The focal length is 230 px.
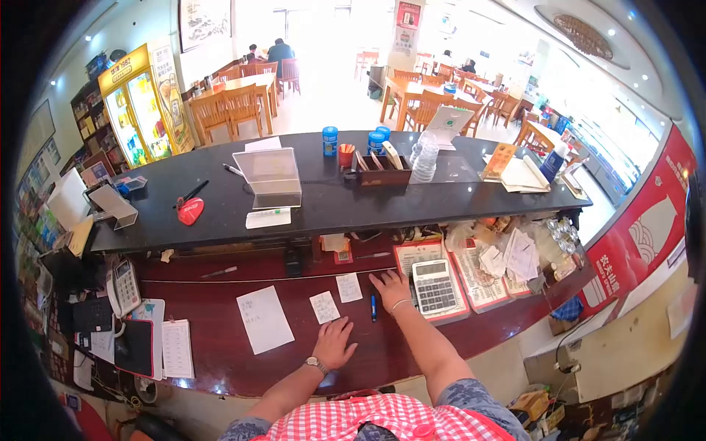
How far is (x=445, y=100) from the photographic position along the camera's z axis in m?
2.154

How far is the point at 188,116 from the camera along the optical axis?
77.05 inches

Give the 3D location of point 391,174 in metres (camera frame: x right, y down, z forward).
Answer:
(0.094, -0.149, 0.628)

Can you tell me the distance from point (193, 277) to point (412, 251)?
78.9 centimetres

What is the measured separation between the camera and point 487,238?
0.815 metres

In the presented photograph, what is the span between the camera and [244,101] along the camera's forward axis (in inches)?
82.53

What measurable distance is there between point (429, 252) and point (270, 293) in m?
0.546

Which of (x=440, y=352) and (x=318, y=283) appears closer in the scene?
(x=440, y=352)

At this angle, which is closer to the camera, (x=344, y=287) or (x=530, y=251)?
(x=344, y=287)

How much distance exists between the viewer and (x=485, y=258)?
0.729 m

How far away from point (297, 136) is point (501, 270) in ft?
2.893

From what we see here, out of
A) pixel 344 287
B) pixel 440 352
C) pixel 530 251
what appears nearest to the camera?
pixel 440 352

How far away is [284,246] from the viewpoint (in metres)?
0.702

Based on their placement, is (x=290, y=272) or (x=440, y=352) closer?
(x=440, y=352)

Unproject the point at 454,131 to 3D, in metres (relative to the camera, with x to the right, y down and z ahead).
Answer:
(0.373, -0.374, 0.770)

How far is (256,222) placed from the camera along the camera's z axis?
50.2 cm

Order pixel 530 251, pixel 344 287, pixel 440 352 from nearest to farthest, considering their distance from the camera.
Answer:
pixel 440 352, pixel 344 287, pixel 530 251

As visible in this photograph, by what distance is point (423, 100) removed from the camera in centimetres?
218.9

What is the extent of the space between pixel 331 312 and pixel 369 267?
0.631 feet

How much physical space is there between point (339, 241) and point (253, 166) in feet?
1.242

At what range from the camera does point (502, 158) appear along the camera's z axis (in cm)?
64.4

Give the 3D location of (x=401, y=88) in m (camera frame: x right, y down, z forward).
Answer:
(0.547, -1.768, 2.454)

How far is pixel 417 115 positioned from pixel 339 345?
2754 millimetres
